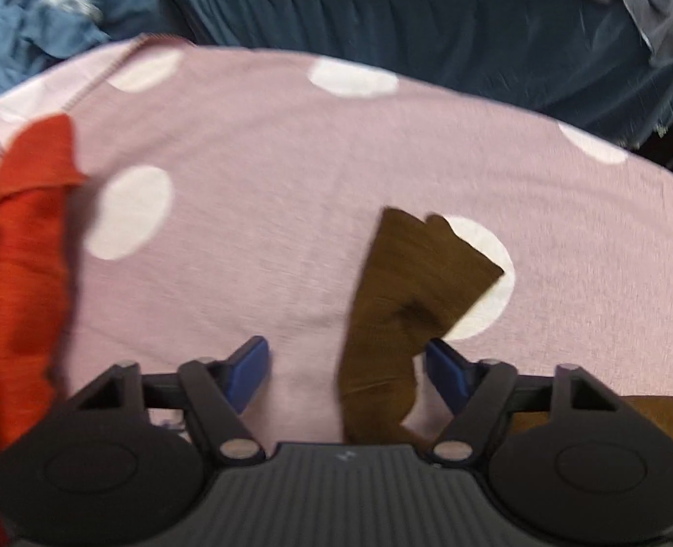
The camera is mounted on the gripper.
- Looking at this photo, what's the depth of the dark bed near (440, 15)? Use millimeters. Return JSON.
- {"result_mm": 486}
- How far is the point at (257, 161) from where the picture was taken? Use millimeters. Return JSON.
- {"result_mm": 210}
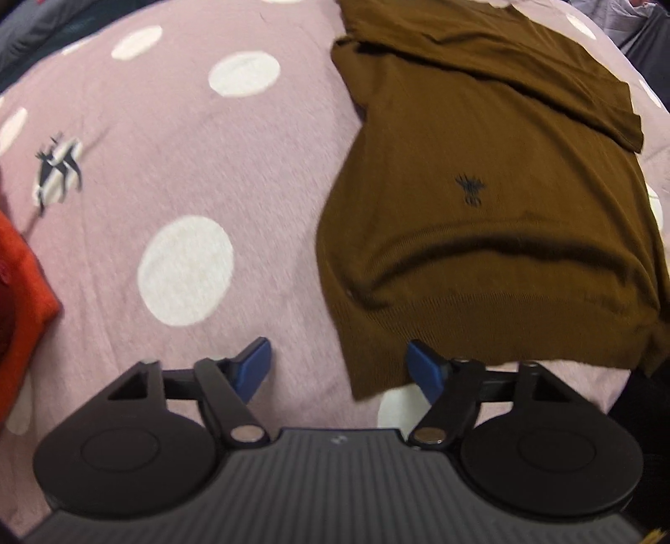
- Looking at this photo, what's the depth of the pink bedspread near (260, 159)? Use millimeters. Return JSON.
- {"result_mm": 200}
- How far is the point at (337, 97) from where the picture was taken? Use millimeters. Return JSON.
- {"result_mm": 225}
